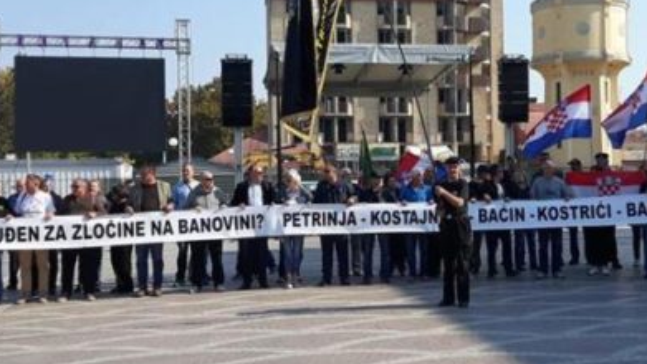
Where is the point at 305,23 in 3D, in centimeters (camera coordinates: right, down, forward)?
(-27, -238, 1662)

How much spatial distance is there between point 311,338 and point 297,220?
5.29 metres

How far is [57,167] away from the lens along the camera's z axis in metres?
48.1

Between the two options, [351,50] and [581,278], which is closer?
[581,278]

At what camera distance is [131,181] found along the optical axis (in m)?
18.1

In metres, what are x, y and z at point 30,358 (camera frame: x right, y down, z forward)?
(-2.76, 1.66, 10.74)

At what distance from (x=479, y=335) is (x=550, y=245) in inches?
314

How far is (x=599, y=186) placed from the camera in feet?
60.4

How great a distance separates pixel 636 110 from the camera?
21.9 m

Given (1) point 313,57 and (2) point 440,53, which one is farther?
(2) point 440,53

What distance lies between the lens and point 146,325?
42.3 feet

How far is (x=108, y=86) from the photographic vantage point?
34242mm

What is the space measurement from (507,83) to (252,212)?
9.37m

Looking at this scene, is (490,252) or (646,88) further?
(646,88)

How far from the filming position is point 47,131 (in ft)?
112

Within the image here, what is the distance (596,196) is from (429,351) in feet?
25.7

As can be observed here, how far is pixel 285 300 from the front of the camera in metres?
14.9

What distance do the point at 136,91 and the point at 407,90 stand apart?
9.57 meters

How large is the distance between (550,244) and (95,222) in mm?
7345

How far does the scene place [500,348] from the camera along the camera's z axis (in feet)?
33.0

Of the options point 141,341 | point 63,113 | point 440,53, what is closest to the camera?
point 141,341

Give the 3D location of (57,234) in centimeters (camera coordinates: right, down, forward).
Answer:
(-374, 73, 1594)

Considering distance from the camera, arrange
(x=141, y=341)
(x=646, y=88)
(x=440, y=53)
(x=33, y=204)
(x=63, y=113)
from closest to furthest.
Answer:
(x=141, y=341) < (x=33, y=204) < (x=646, y=88) < (x=440, y=53) < (x=63, y=113)
